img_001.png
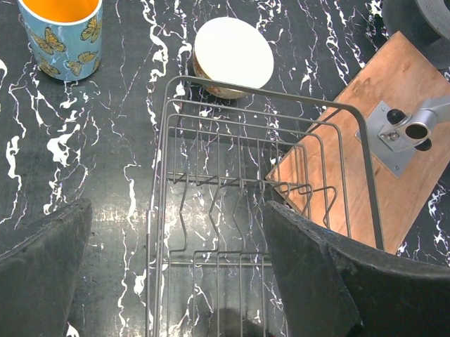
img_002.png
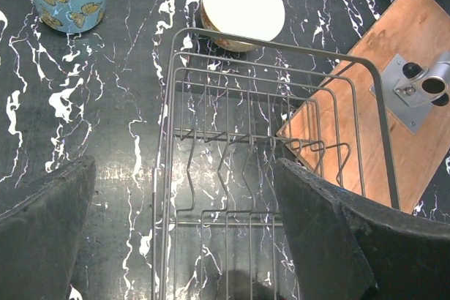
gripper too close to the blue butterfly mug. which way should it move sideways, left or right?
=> right
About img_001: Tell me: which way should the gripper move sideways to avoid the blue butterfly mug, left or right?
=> right
